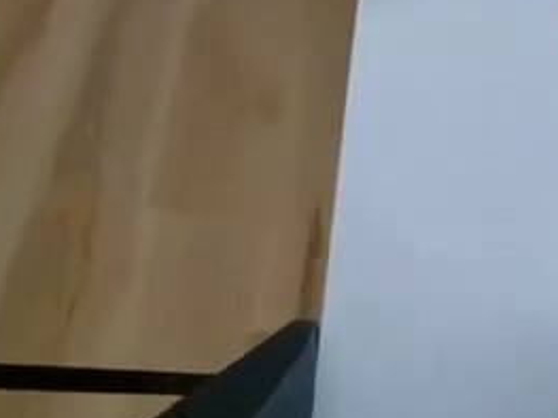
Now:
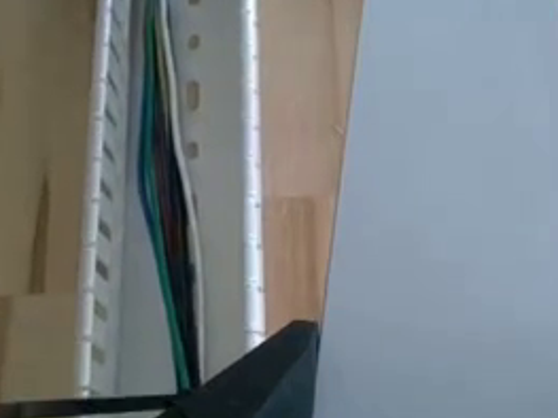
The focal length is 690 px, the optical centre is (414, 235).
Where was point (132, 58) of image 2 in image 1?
hidden
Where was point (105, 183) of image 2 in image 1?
hidden
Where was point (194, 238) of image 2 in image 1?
hidden
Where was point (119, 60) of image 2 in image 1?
hidden
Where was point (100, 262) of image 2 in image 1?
hidden
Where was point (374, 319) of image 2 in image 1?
moved
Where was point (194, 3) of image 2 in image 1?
hidden
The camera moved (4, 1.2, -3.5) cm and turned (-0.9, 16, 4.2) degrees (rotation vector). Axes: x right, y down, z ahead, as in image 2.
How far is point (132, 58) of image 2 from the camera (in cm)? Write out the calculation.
Match in image 1: hidden, so can't triangulate
Depth ≈ 27.8 cm
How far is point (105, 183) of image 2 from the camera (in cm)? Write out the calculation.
Match in image 1: hidden, so can't triangulate
Depth ≈ 25.7 cm
